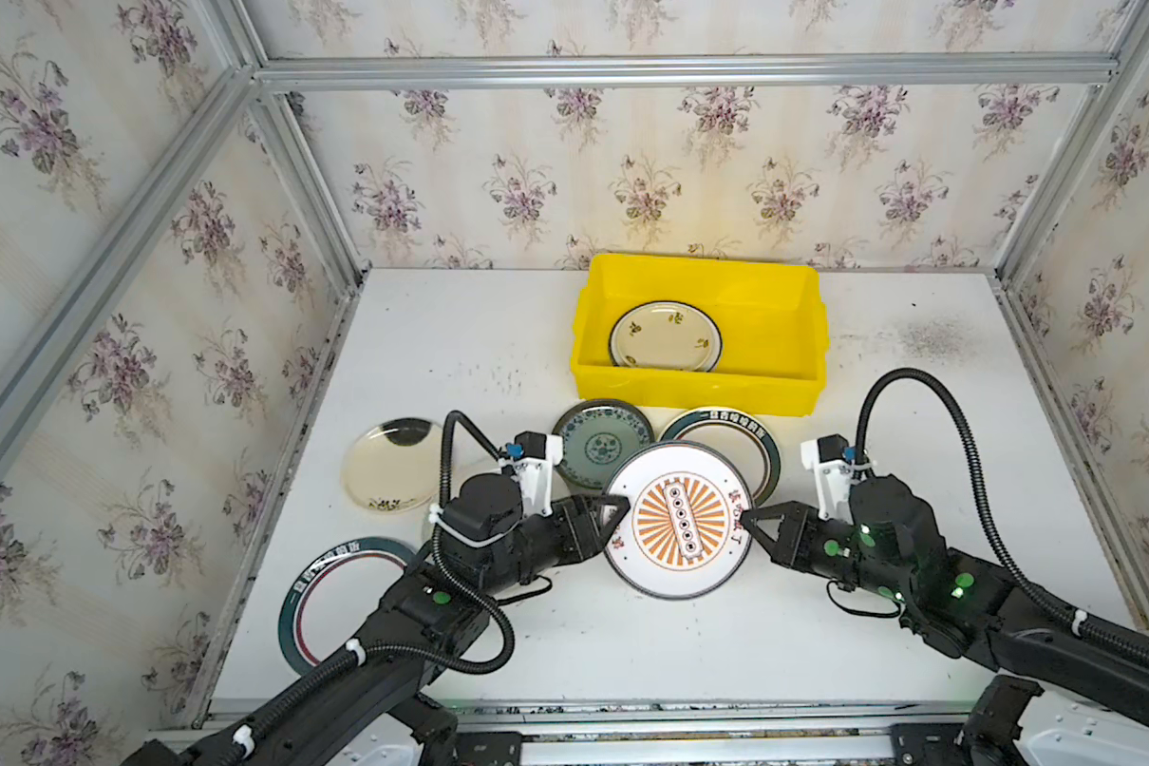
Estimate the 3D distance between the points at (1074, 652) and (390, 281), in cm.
112.4
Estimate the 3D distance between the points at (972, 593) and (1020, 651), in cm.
5.7
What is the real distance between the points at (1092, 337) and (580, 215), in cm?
85.3
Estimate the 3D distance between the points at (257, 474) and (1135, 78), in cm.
136.7
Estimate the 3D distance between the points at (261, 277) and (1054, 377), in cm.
126.2
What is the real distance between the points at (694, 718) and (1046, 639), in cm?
42.5
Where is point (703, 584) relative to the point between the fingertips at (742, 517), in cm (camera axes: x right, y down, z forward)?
-4.6, 6.5, -3.1
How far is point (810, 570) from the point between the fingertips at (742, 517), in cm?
10.4
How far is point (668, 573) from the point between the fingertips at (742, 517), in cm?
10.4
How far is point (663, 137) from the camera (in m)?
1.115
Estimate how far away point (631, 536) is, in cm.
79.1
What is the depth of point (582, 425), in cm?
103.0
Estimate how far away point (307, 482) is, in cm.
97.4
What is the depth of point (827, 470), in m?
0.740
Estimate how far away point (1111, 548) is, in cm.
94.0
